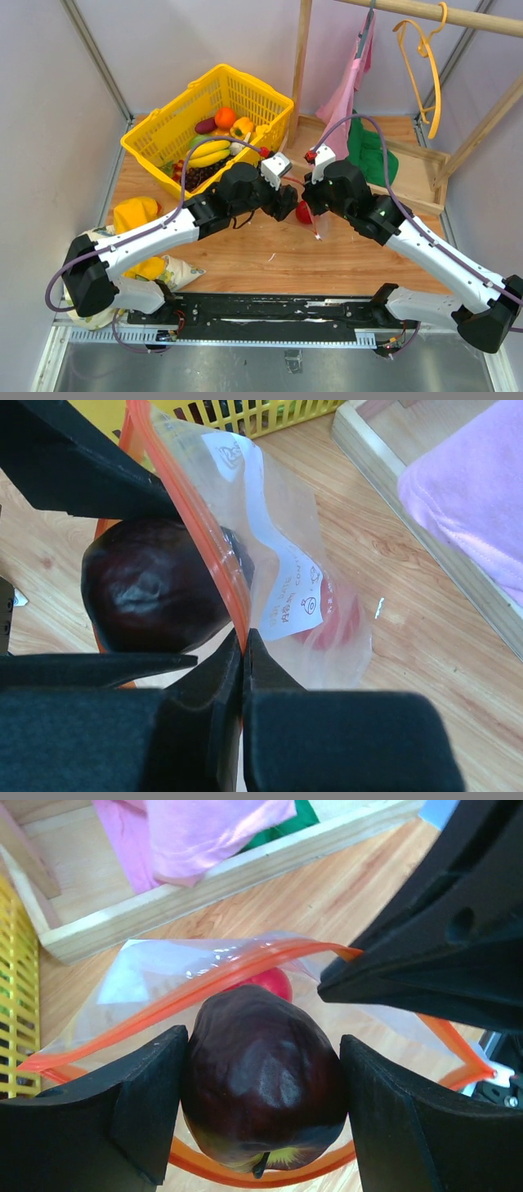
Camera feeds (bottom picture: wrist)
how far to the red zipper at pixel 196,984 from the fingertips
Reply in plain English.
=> From the end effector fingertips to the red zipper at pixel 196,984 it is 5.3 centimeters.
